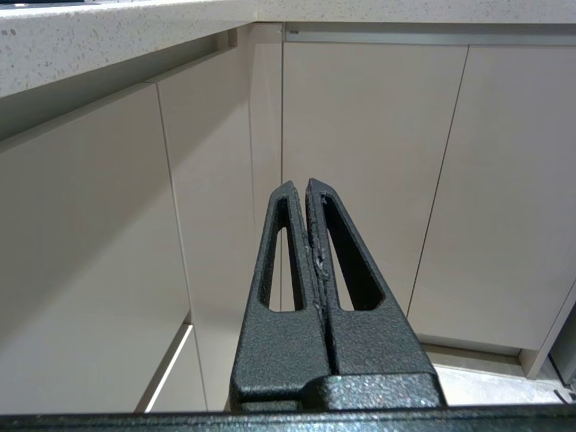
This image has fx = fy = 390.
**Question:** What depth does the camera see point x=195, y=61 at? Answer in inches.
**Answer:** 19.9

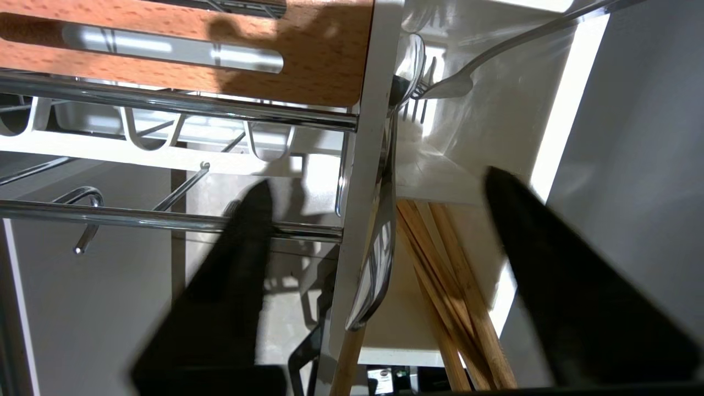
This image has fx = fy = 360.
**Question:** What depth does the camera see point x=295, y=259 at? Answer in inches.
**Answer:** 31.1

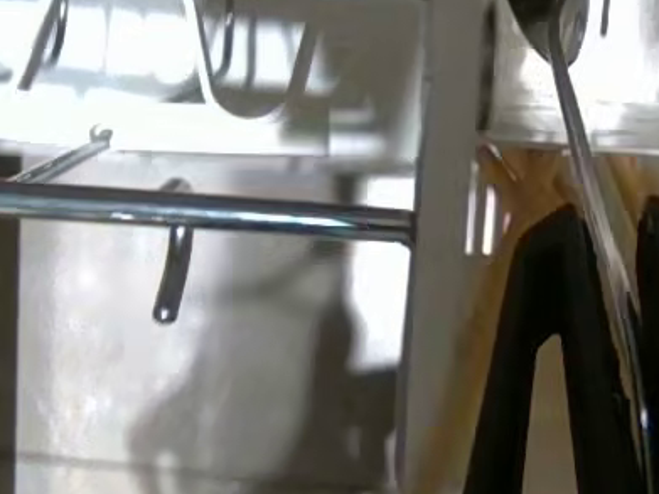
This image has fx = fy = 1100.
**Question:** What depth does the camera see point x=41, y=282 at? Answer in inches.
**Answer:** 32.3

